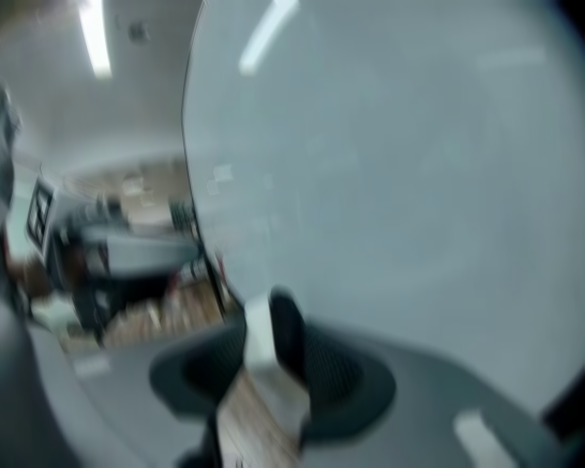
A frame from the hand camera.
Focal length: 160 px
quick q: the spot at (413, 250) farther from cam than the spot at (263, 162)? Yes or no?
no

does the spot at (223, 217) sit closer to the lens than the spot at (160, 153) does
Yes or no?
yes

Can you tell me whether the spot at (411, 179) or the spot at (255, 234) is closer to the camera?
the spot at (411, 179)

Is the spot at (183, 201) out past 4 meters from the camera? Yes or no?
yes

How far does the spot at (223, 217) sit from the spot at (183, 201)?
6.902 meters

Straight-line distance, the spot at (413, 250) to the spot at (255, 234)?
0.215 meters

